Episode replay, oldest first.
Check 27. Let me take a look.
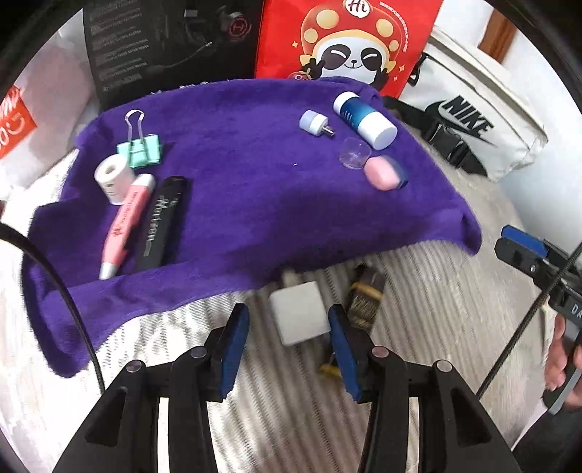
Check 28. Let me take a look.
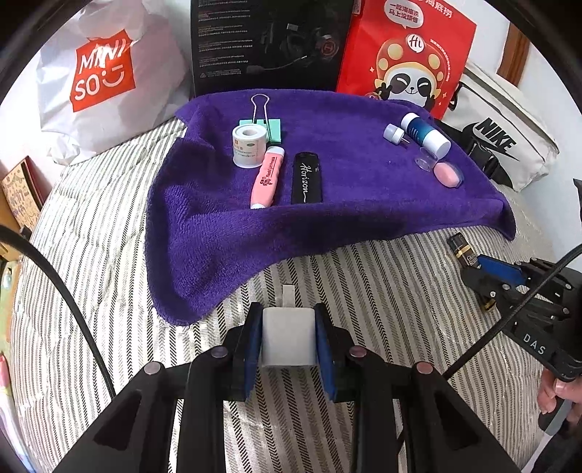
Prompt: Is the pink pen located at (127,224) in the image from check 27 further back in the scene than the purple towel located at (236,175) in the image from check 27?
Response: no

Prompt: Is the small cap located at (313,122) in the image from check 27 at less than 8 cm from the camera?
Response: no

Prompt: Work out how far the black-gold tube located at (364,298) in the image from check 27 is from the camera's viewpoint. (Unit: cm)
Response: 13.3

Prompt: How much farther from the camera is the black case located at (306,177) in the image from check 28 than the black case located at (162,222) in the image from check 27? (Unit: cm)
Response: 3.6

